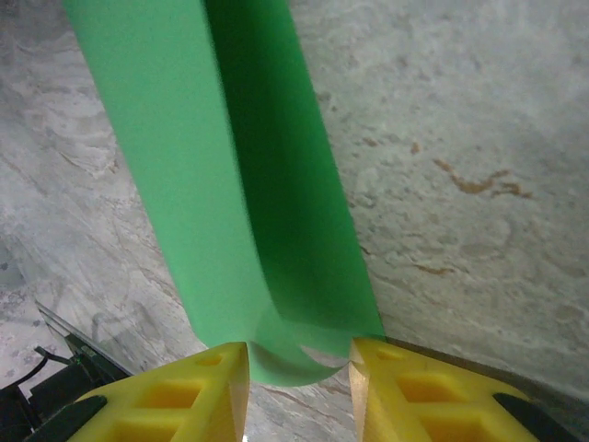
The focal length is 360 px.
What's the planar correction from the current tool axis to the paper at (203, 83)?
2.6 centimetres left, 6.4 centimetres up
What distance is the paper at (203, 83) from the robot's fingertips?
about 7.7 centimetres
